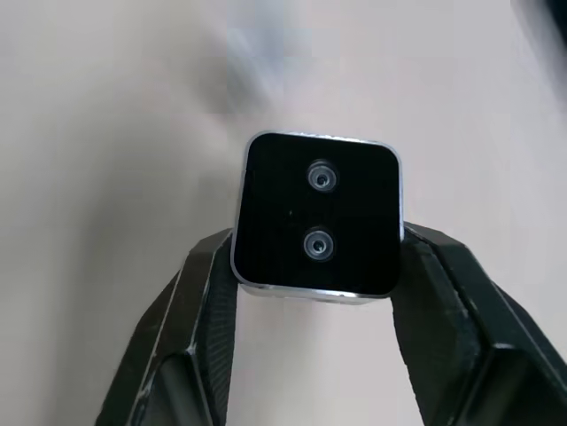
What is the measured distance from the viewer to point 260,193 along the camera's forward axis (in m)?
0.090

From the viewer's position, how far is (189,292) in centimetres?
6.7

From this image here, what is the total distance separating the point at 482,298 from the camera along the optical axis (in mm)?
62

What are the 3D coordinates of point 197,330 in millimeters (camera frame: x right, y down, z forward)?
(-14, 20, 61)

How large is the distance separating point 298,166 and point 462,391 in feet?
0.198

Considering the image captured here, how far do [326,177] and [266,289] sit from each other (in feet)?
0.108

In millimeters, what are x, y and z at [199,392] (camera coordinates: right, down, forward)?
(-14, 32, 62)

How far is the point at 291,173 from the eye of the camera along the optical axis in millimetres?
92

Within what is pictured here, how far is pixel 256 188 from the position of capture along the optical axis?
0.091 meters

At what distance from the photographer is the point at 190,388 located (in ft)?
0.200

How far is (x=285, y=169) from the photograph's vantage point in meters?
0.093

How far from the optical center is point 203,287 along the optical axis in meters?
0.068

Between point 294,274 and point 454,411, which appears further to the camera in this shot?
point 294,274

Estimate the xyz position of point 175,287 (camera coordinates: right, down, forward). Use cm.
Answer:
(-2.0, 1.5, 6.9)

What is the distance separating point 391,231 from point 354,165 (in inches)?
0.78

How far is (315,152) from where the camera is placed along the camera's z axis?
0.094m

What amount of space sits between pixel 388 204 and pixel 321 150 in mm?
23

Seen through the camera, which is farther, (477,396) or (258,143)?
(258,143)

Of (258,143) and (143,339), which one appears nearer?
(143,339)
